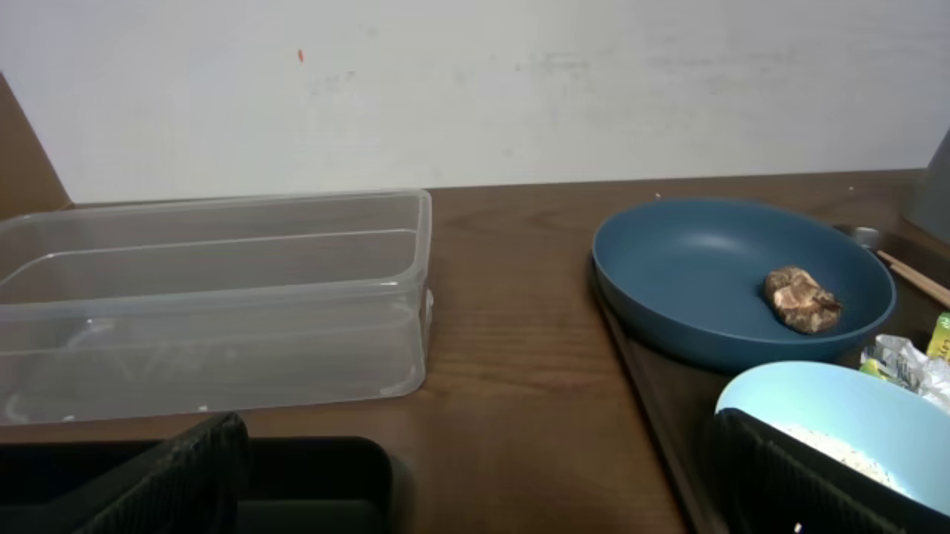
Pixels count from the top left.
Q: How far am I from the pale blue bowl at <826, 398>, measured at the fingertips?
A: approx. 24.9 cm
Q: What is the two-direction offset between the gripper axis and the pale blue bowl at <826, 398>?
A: 18.6 cm to the right, 10.3 cm down
